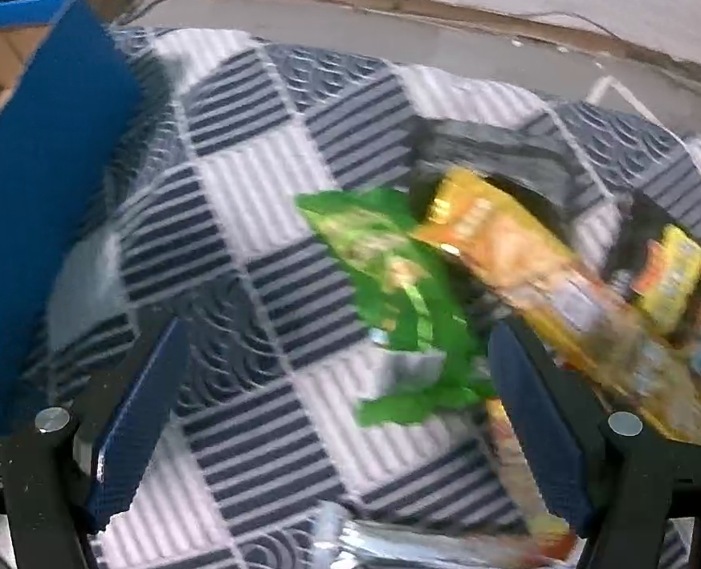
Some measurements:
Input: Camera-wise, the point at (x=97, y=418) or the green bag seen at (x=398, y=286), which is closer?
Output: The point at (x=97, y=418).
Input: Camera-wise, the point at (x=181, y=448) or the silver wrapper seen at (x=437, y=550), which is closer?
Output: The silver wrapper seen at (x=437, y=550).
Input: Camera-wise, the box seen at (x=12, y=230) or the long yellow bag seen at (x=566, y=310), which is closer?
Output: The long yellow bag.
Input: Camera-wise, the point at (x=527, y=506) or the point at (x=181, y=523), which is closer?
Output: The point at (x=527, y=506).
